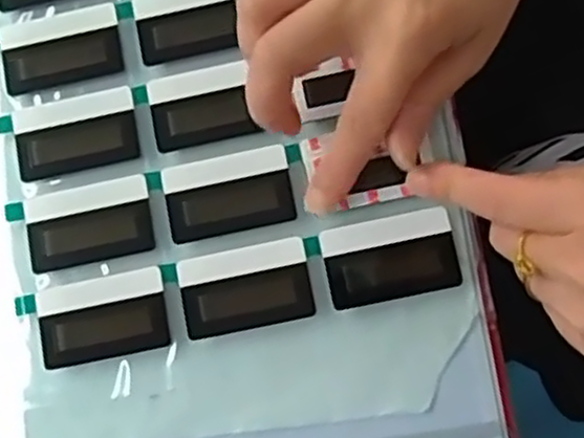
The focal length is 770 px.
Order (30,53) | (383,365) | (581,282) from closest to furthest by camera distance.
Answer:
1. (581,282)
2. (383,365)
3. (30,53)

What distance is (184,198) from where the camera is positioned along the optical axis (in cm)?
32.8

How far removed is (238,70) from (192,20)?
3.3 cm

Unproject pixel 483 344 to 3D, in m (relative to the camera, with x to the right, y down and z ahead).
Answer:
(0.080, 0.052, 0.315)

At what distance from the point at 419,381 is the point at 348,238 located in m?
0.07

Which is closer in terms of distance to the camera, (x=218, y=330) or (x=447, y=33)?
(x=447, y=33)

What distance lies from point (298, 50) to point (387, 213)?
80mm

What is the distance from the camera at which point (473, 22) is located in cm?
29.0

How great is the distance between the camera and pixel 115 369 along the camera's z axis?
1.048 feet

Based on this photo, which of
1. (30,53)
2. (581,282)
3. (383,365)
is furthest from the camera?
(30,53)

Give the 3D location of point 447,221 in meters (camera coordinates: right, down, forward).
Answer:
(0.065, 0.001, 0.316)

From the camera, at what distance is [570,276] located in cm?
27.2

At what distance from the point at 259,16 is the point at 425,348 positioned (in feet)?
0.48

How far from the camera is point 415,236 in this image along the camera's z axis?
317 mm

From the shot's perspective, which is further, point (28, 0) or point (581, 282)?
point (28, 0)

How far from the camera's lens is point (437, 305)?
31.3 cm

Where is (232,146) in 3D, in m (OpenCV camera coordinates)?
(-0.026, -0.032, 0.332)

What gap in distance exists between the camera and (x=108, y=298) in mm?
325

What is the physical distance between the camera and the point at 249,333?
0.32m

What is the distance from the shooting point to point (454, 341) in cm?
31.4

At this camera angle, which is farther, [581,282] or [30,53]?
[30,53]

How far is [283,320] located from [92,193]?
100 millimetres

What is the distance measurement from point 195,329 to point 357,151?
0.326 feet
